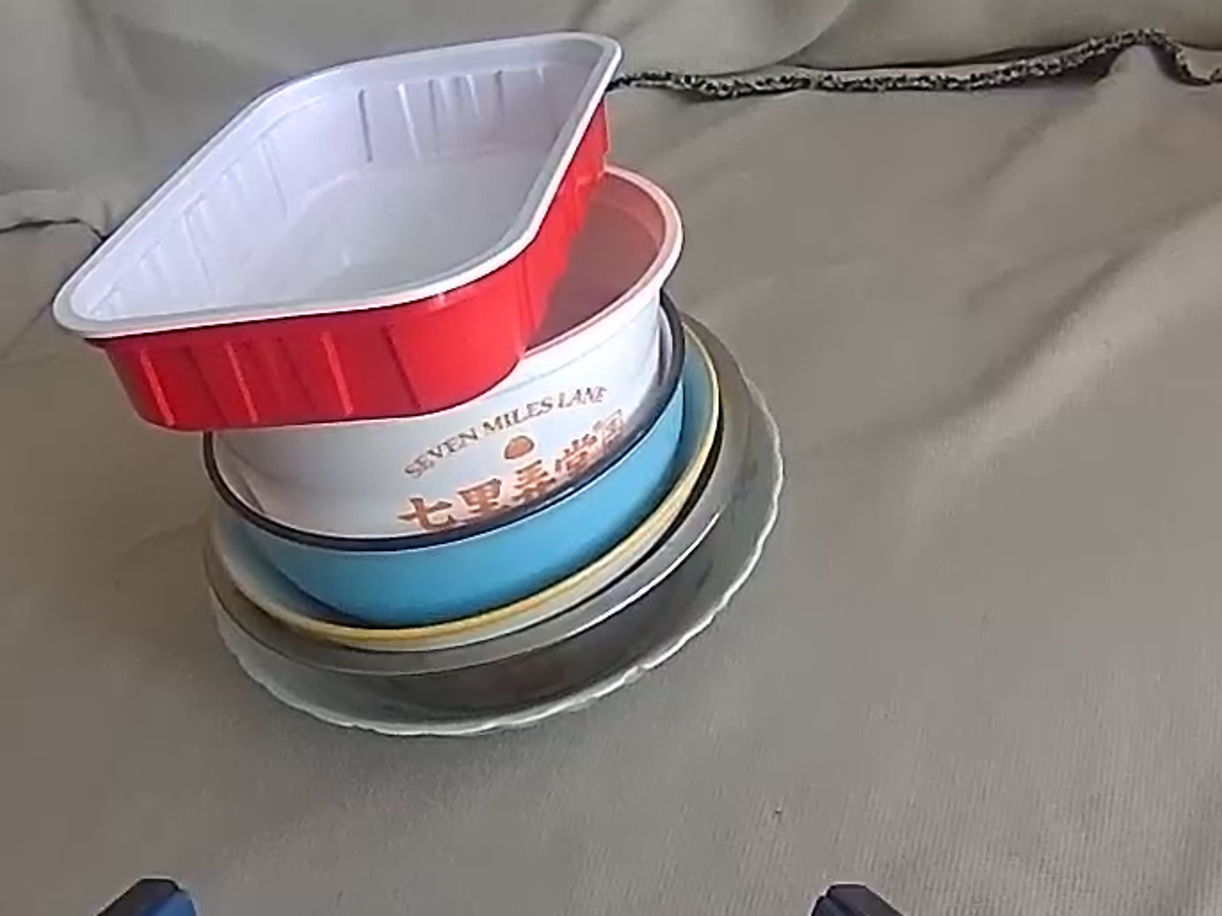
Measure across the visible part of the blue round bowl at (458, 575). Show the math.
Actual size ≈ 10.4 cm
Opposite edges: (293, 585), (671, 476)
Size in pixels = √((671 - 293)² + (585 - 476)²) = 393 px
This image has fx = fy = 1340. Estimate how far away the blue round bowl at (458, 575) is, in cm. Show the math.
Distance = focal length × actual size / size in pixels = 1340 × 10.4 / 393 = 35.5 cm
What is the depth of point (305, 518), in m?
0.334
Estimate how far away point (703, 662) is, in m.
0.396
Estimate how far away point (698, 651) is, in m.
0.399
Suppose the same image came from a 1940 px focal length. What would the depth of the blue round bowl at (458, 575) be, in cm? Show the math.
Distance = focal length × actual size / size in pixels = 1940 × 10.4 / 393 = 51.3 cm
